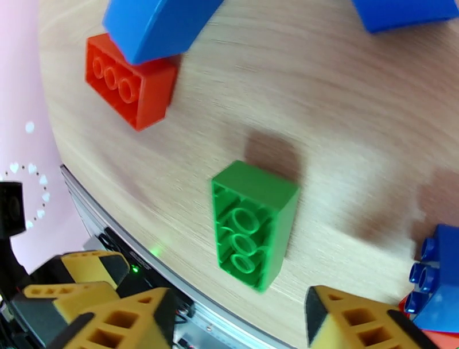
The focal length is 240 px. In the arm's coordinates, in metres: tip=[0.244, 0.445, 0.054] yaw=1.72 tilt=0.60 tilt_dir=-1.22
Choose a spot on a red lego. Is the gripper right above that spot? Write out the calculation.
Red lego: at (137, 91)
Going straight down, the gripper lands at: (272, 261)
Offset right in the image ≈ -0.071 m
Offset up in the image ≈ 0.070 m
Image right, in the arm's axes = (cos(yaw), sin(yaw)) = (cos(1.72), sin(1.72)) = (-0.149, 0.989)
Image up, in the arm's axes = (-sin(yaw), cos(yaw)) = (-0.989, -0.149)
Move = offset right × image right + offset up × image up = -0.071 × (-0.149, 0.989) + 0.070 × (-0.989, -0.149) = (-0.059, -0.081) m
Goal = tip + move = (0.244, 0.445) + (-0.059, -0.081) = (0.185, 0.364) m
Distance to move = √((-0.059)² + (-0.081)²) = 0.100 m
Lined up (within 0.02 m)? 0.100 ≥ 0.02, so no
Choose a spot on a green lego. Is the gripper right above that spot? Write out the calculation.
Green lego: at (255, 202)
Going straight down, the gripper lands at: (272, 261)
Offset right in the image ≈ -0.009 m
Offset up in the image ≈ 0.034 m
Image right, in the arm's axes = (cos(yaw), sin(yaw)) = (cos(1.72), sin(1.72)) = (-0.149, 0.989)
Image up, in the arm's axes = (-sin(yaw), cos(yaw)) = (-0.989, -0.149)
Move = offset right × image right + offset up × image up = -0.009 × (-0.149, 0.989) + 0.034 × (-0.989, -0.149) = (-0.032, -0.014) m
Goal = tip + move = (0.244, 0.445) + (-0.032, -0.014) = (0.212, 0.431) m
Distance to move = √((-0.032)² + (-0.014)²) = 0.035 m
Lined up (within 0.02 m)? 0.035 ≥ 0.02, so no
